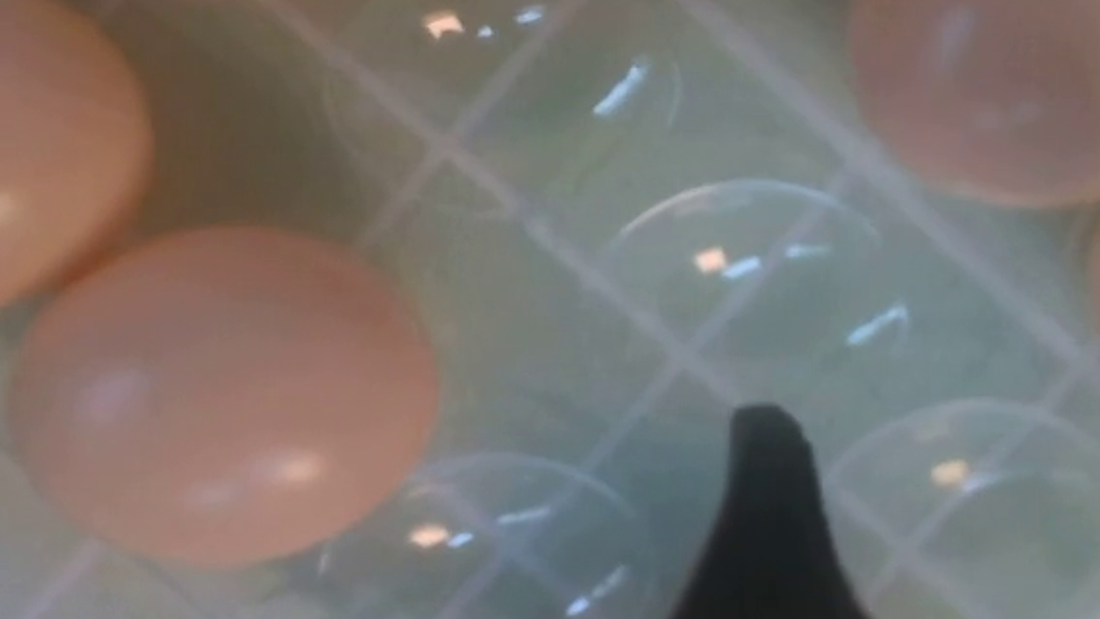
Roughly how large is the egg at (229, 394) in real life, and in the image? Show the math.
True span ≈ 4.8 cm
Edges: (54, 502), (395, 293)
Span in the image = √((395 - 54)² + (502 - 293)²) = 400 px
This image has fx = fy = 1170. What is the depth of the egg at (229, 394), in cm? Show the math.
Depth = focal length · true span / span in the image = 1170 · 4.8 / 400 = 14.0 cm
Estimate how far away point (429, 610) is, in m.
0.185
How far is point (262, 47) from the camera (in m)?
0.167
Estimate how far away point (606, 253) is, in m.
0.175
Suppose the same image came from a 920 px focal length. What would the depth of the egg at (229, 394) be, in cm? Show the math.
Depth = focal length · true span / span in the image = 920 · 4.8 / 400 = 11.0 cm
